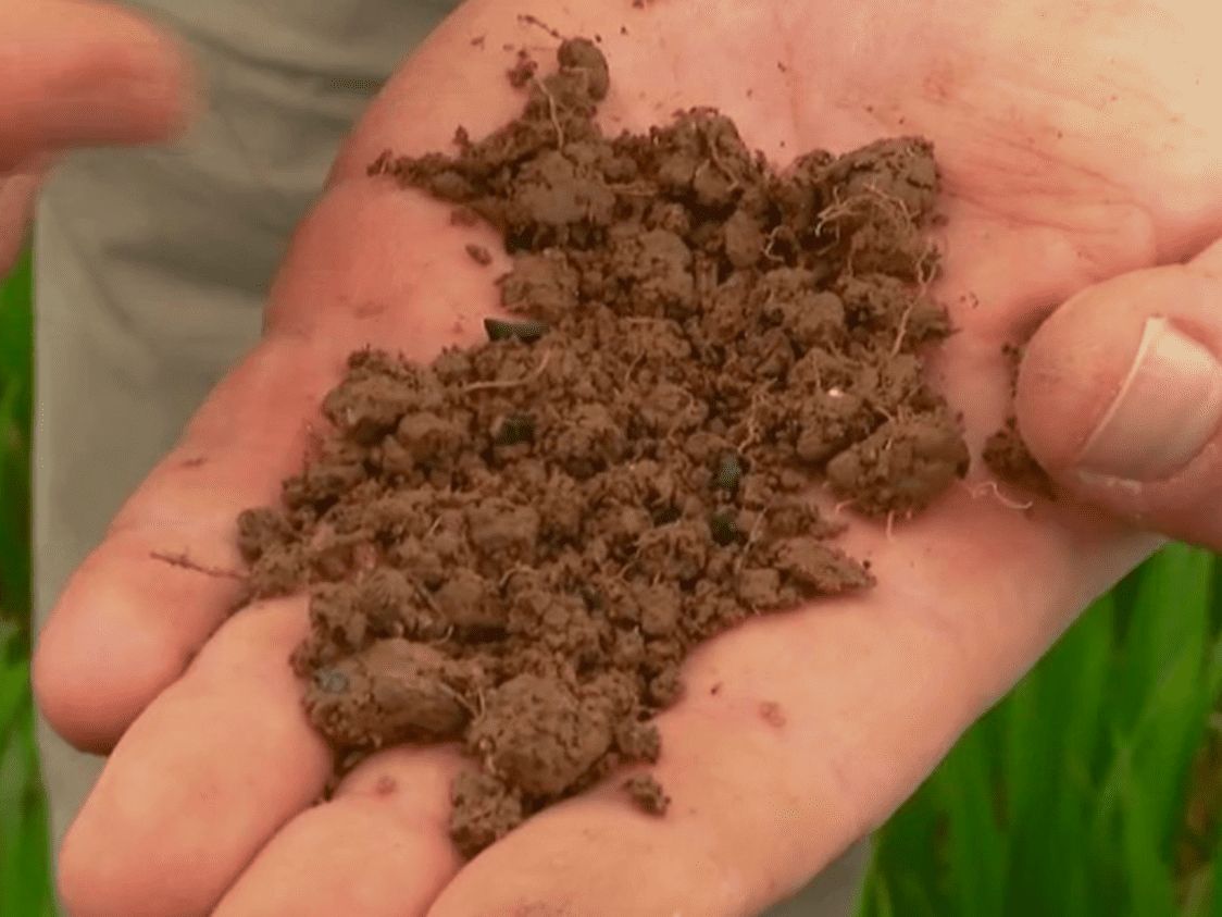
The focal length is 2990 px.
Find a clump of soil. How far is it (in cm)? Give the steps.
Position in the image: (612, 444)
Opposite edges: (345, 764), (873, 144)
Span in pixels = √((873 - 345)² + (764 - 144)²) = 814 px
Real span ≈ 8.6 cm
Distance = focal length · real span / span in pixels = 2990 · 8.6 / 814 = 31.6 cm
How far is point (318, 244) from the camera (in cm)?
34.2
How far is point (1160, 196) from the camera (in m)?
0.321
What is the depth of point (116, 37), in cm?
25.7
